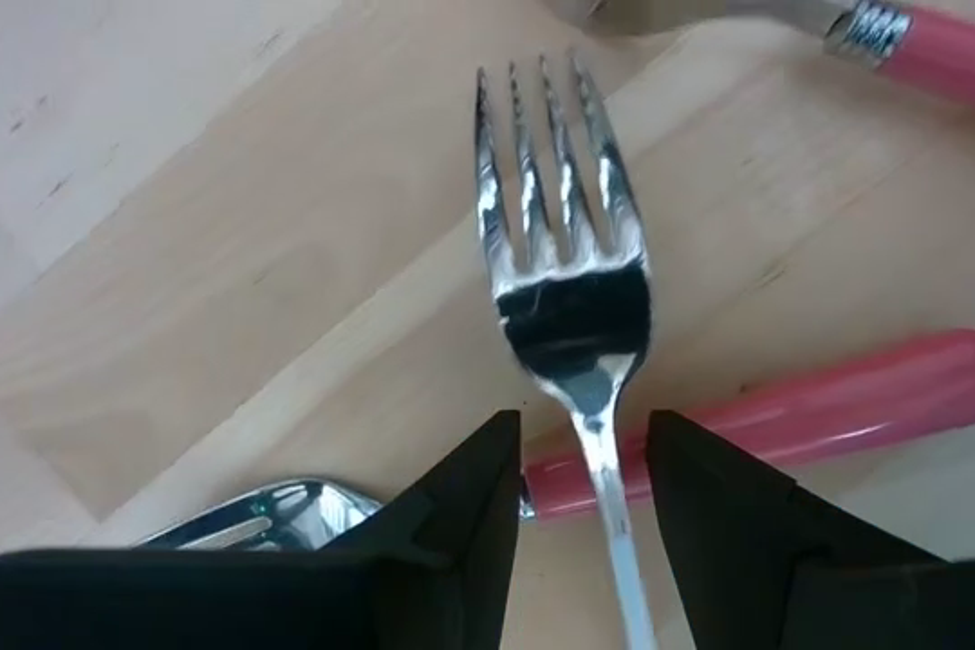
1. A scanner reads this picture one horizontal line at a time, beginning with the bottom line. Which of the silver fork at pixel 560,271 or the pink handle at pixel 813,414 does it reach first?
The pink handle.
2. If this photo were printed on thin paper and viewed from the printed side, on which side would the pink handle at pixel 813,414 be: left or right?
Right.
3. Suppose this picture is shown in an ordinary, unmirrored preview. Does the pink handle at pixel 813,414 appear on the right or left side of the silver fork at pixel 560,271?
Right.
